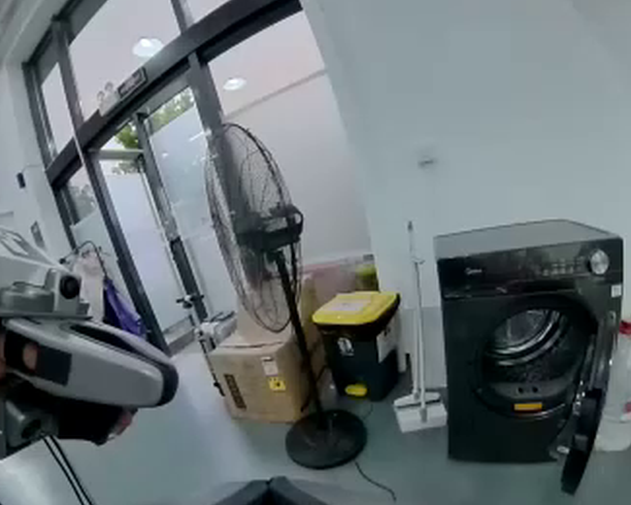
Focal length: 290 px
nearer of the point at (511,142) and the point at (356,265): point at (511,142)
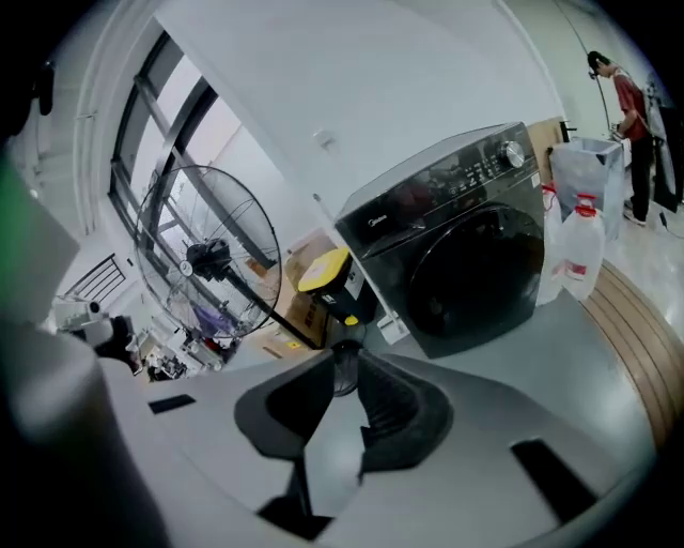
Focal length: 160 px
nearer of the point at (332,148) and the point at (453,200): point at (453,200)
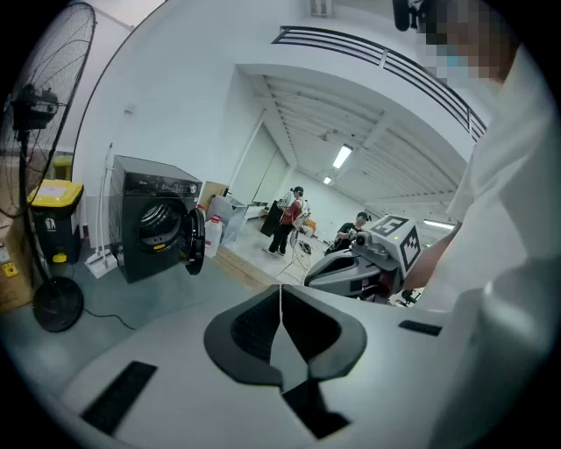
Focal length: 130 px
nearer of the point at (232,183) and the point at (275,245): point at (232,183)
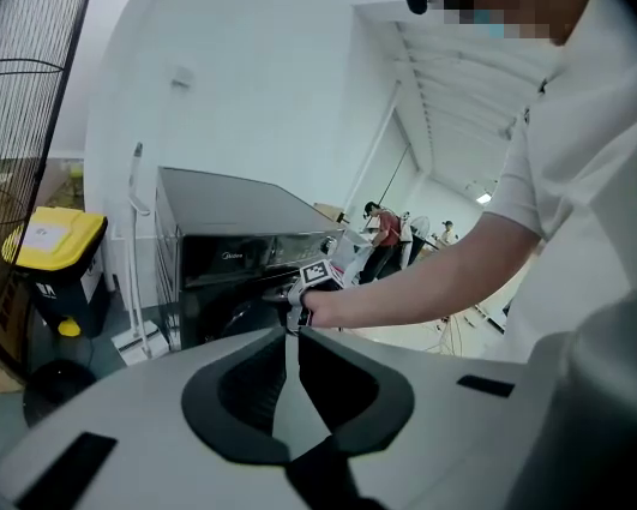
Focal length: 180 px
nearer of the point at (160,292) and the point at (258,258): point at (258,258)
